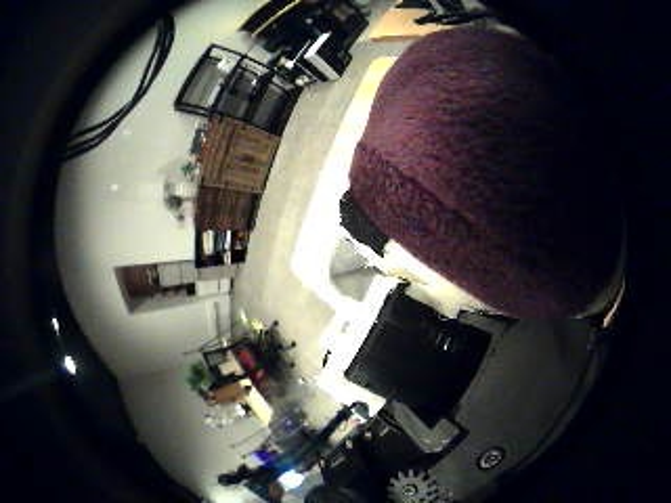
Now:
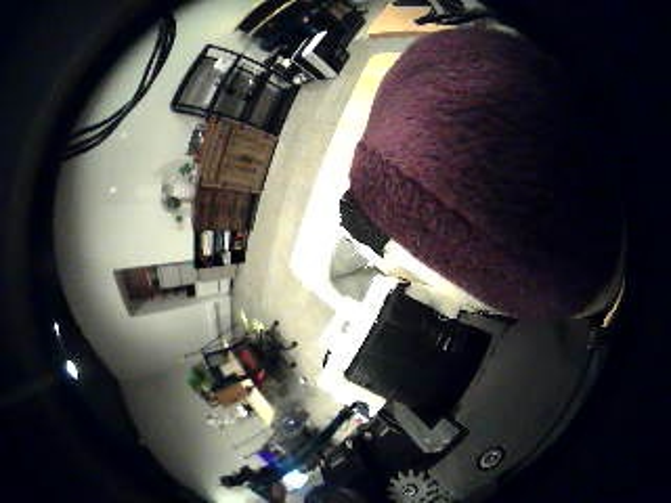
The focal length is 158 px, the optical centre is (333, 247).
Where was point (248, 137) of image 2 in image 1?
[250, 137]
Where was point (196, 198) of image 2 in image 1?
[197, 197]
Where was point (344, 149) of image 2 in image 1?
[345, 151]
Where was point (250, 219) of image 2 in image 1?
[251, 218]
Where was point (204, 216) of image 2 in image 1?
[206, 216]
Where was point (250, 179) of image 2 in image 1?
[252, 179]
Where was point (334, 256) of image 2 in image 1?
[334, 256]
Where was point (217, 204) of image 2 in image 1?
[218, 203]
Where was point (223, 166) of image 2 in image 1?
[225, 166]
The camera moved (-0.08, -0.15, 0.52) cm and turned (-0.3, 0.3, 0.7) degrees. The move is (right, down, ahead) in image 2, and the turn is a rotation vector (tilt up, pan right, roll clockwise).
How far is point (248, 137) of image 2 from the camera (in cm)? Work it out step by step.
In image 1: (250, 137)
Lens distortion: too large to triangulate
Depth by eye ~ 144.8 cm
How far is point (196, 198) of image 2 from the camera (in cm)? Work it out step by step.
In image 1: (197, 197)
Lens distortion: too large to triangulate
Depth by eye ~ 141.7 cm
